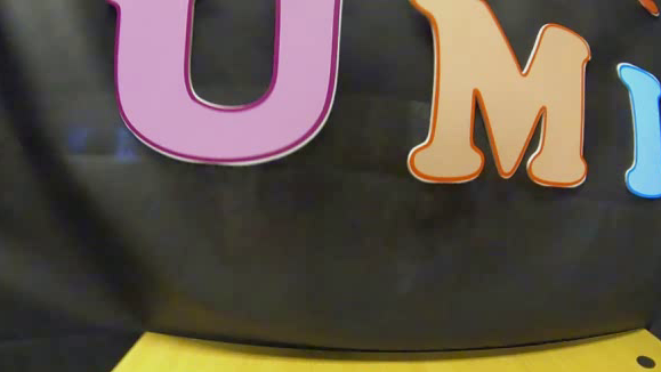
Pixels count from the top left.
need distance the spot at (493, 336) to the spot at (383, 231)
Give it in inches.

10.5 inches.

From where this photo was taken, how far away is the spot at (251, 208) in inches?

15.7 inches.

What distance separates the spot at (383, 231) from the camera in inches?

16.7 inches.

What is the range offset of the spot at (493, 336) behind the spot at (134, 286) in inches?

2.6 inches.

Q: distance between the spot at (135, 143) and the spot at (251, 208) in inches?

6.2 inches.

Check whether the distance from the camera to the spot at (248, 160) exceeds 9 inches.

Yes.

